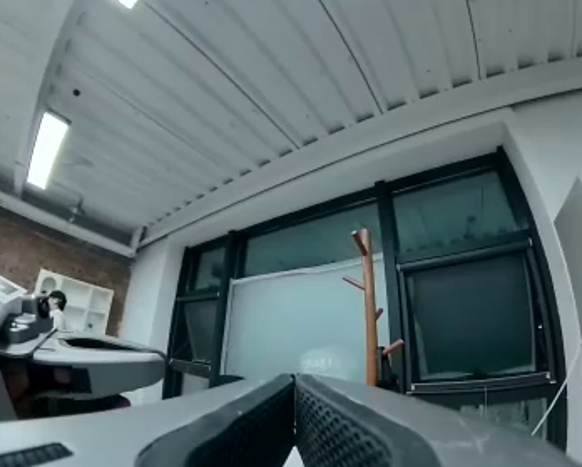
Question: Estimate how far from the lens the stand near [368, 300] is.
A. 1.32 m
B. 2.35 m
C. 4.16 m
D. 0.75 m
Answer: D. 0.75 m

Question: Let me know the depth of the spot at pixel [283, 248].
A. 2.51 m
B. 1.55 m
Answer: A. 2.51 m

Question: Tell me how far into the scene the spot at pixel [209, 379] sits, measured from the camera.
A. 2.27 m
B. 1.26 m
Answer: A. 2.27 m

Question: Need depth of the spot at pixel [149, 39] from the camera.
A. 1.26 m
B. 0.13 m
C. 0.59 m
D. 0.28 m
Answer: A. 1.26 m

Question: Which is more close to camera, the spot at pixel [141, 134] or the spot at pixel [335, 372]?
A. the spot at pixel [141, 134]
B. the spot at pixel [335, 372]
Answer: B. the spot at pixel [335, 372]

